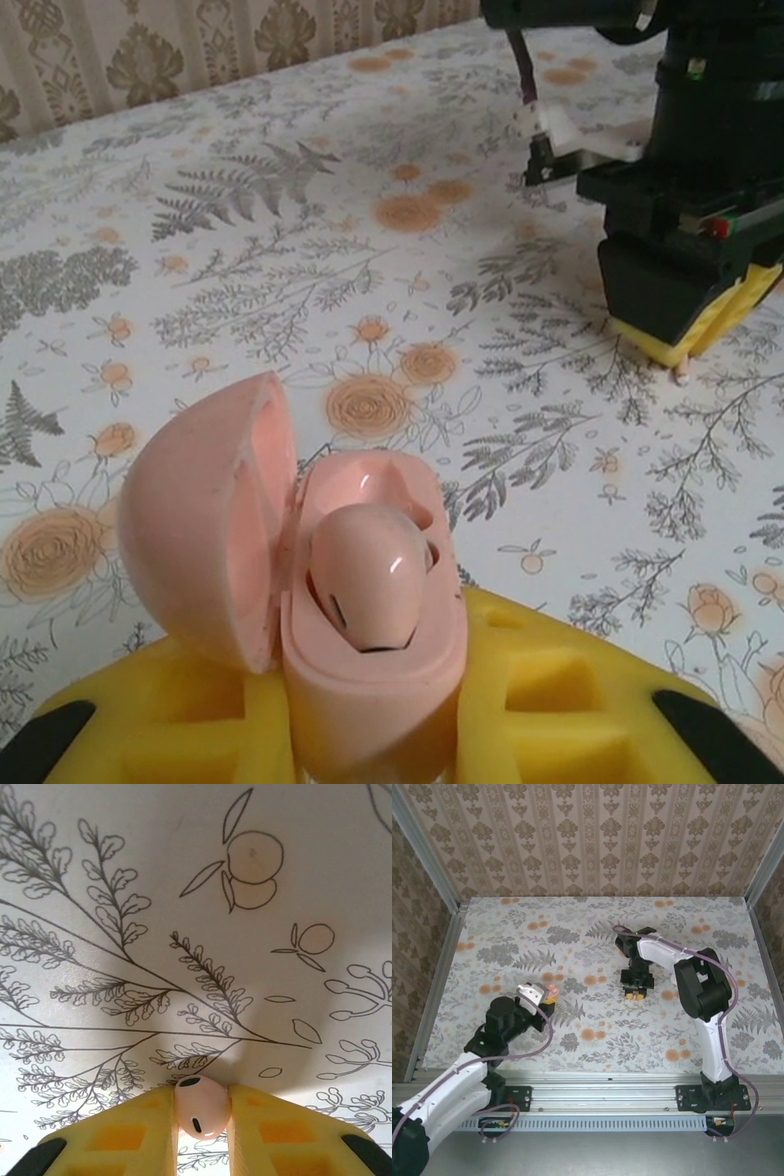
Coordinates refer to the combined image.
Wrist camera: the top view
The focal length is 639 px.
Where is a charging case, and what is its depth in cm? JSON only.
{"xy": [374, 699], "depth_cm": 6.1}
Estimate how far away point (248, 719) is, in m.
0.060
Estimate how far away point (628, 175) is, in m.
0.264
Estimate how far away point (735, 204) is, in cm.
24.1
